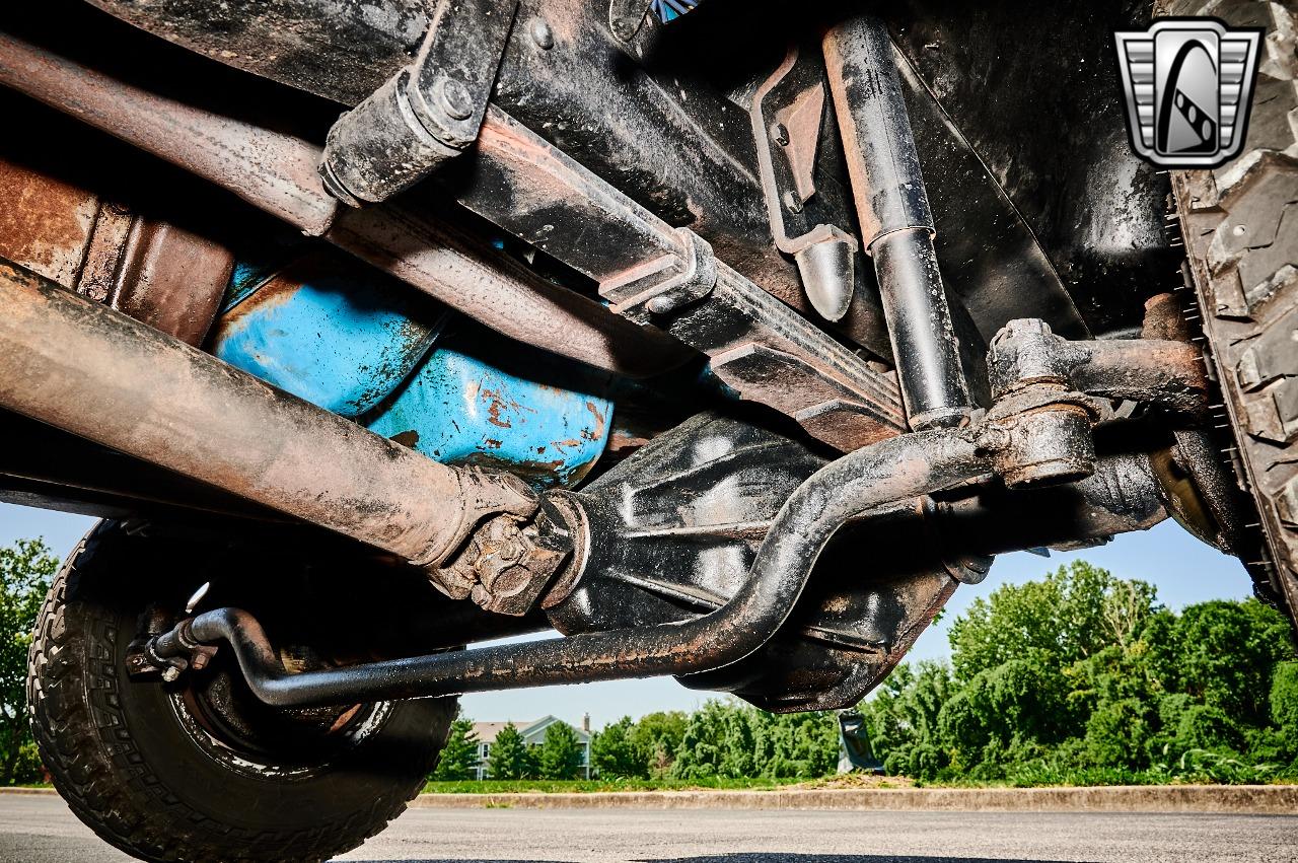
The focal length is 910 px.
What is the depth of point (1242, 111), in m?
0.89
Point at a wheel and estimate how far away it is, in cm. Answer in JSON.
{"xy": [203, 733], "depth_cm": 147.3}
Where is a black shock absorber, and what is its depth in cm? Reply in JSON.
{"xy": [897, 222], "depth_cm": 97.3}
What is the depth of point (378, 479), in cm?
97.3
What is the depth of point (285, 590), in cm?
155.3
